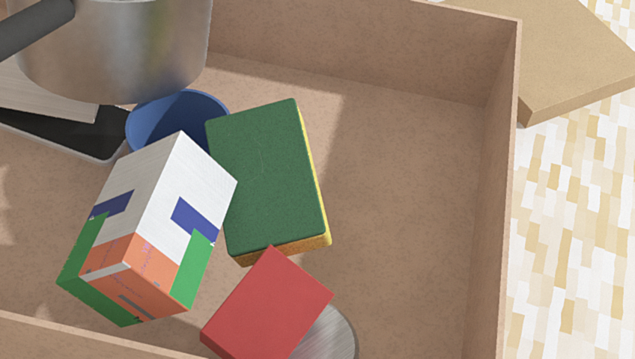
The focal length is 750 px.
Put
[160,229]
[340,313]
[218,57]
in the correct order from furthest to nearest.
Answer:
[218,57] → [340,313] → [160,229]

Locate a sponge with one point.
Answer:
[269,182]

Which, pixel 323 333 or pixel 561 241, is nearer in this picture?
pixel 323 333

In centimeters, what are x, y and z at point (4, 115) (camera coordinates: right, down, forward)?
(-30.0, -6.1, 71.6)

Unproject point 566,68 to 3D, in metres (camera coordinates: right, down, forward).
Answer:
(0.267, -0.119, 0.802)

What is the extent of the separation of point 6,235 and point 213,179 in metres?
0.22

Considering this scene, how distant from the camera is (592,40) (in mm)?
835

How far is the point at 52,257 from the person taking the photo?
24.95 inches

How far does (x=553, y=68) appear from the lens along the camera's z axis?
80.1 cm

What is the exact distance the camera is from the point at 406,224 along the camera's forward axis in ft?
2.25

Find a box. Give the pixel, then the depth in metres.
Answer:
(150,233), 0.481 metres

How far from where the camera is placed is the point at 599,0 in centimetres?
92.4

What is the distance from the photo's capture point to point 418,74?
770 millimetres

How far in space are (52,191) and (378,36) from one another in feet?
1.13

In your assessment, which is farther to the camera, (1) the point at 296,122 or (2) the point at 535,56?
(2) the point at 535,56

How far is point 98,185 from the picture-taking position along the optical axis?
685 millimetres

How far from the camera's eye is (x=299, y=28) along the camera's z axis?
2.482ft

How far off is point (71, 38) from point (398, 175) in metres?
0.32

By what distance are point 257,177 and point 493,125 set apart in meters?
0.26
